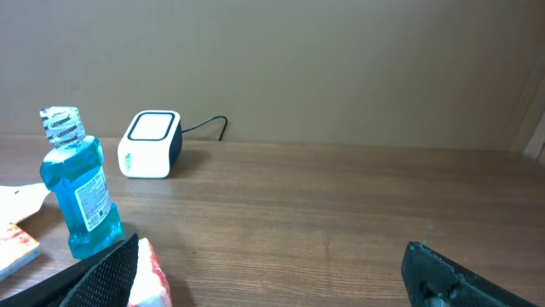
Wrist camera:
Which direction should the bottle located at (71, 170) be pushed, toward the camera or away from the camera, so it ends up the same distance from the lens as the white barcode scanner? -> away from the camera
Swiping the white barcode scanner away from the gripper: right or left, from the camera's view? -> left
